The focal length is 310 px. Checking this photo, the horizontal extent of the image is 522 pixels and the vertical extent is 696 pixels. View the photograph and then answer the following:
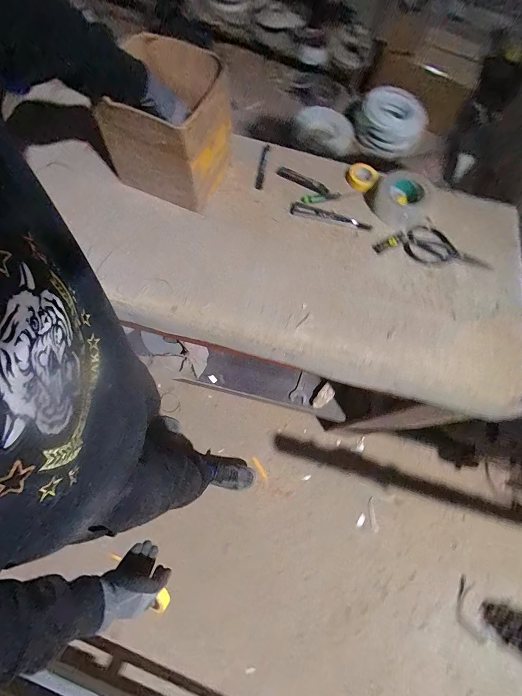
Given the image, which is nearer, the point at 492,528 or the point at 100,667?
the point at 100,667

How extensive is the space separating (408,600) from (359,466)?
568mm

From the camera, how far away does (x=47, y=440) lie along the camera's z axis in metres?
0.235

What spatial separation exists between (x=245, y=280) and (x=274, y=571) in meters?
1.291

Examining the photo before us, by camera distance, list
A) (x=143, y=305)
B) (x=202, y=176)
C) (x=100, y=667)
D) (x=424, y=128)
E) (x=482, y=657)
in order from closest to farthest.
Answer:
(x=143, y=305), (x=202, y=176), (x=100, y=667), (x=482, y=657), (x=424, y=128)

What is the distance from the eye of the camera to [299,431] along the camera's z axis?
1444 mm

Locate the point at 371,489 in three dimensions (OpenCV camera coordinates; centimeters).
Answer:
(51.4, 65.9, 143.5)

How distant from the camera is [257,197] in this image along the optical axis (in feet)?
2.253

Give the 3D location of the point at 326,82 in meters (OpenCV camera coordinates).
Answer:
(0.443, -1.793, 2.080)

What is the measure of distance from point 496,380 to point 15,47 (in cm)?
91.2

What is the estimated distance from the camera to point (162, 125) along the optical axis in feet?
1.569

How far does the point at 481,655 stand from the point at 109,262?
2.052 m

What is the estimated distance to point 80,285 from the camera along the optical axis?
1.151 ft

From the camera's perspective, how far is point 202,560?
132.4 cm

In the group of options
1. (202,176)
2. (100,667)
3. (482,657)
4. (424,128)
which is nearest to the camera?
(202,176)

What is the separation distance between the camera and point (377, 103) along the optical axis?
5.862 ft

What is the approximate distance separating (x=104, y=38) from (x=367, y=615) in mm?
1916

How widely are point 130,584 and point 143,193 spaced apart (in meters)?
0.731

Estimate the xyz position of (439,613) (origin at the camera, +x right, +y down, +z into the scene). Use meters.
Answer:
(0.767, 1.141, 1.326)

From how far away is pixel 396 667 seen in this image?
4.077 ft

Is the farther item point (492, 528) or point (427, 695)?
point (492, 528)

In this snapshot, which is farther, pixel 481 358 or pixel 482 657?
pixel 482 657

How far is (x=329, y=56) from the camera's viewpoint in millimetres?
1904
